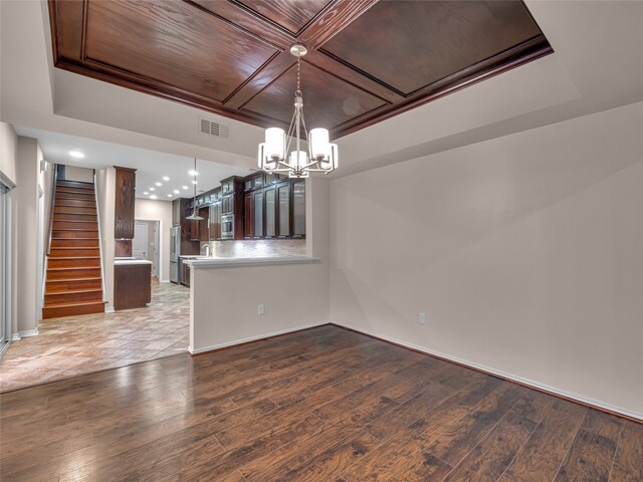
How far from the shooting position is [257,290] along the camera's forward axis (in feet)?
13.1

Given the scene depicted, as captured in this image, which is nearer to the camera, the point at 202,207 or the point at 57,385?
the point at 57,385

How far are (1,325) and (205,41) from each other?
13.5 ft

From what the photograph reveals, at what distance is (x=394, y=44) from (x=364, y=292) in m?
2.98

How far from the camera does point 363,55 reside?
238 cm

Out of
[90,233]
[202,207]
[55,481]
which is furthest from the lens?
[202,207]

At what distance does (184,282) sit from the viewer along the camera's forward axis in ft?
29.0

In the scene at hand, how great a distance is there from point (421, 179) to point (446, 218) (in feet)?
1.87

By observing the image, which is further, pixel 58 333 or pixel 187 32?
pixel 58 333

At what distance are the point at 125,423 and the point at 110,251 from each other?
448cm

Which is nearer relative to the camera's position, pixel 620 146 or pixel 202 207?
pixel 620 146

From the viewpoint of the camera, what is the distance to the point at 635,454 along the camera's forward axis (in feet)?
6.14

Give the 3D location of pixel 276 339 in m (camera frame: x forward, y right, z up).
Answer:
(4.02, -0.59, -1.31)

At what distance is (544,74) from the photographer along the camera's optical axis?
2.28 metres

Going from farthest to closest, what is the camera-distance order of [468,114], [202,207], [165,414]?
[202,207] → [468,114] → [165,414]

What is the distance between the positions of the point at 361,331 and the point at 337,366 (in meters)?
1.17

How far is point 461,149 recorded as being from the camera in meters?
3.20

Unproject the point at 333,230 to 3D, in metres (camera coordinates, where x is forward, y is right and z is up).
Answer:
(4.75, 0.18, 0.17)

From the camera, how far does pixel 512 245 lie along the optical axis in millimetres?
2857

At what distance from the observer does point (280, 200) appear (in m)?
5.22

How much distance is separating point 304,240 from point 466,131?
308 centimetres

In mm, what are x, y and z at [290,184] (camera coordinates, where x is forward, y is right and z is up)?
(4988, -505, 936)

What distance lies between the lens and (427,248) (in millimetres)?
3516
